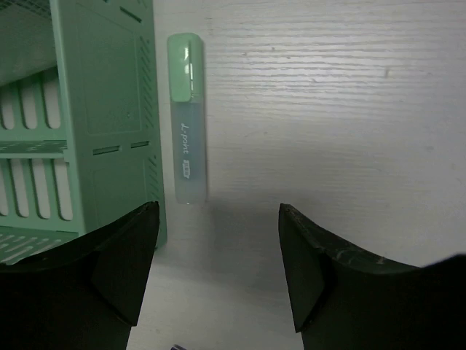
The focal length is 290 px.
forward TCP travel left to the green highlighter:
73 millimetres
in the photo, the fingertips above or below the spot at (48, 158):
below
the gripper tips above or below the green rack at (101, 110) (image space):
below
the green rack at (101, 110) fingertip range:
80 millimetres
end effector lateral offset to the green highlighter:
left by 23 millimetres
